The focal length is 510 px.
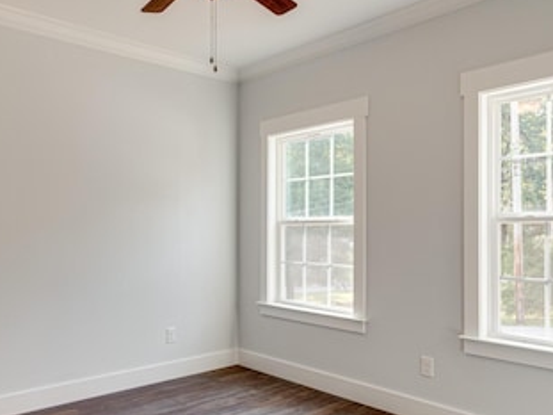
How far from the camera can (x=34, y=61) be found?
3.48 metres

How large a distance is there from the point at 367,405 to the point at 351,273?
95 cm

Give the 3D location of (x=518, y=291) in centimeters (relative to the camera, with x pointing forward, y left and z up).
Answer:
(315, -141, -50)

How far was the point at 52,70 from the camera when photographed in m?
3.57

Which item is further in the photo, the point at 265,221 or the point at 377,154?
the point at 265,221

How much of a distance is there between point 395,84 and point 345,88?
17.1 inches

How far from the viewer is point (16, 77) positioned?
3390 mm

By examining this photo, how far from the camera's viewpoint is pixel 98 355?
148 inches

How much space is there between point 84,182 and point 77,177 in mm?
67

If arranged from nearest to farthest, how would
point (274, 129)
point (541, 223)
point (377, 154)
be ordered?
1. point (541, 223)
2. point (377, 154)
3. point (274, 129)

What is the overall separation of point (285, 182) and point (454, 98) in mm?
1671

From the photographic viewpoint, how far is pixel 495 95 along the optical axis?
3227mm

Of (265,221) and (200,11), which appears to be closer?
(200,11)

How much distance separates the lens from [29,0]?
3207mm

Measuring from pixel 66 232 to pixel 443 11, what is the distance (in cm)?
295

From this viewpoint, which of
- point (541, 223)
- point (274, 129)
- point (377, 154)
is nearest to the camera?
point (541, 223)

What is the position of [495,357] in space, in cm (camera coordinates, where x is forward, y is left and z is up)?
(311, -126, -88)

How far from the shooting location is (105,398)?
145 inches

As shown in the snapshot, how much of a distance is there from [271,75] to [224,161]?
0.86 metres

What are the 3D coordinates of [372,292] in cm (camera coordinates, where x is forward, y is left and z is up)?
(373, -67, -62)

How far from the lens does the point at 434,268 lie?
3.41 m

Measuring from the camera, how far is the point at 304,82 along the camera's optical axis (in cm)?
428

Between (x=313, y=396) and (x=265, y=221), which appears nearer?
(x=313, y=396)
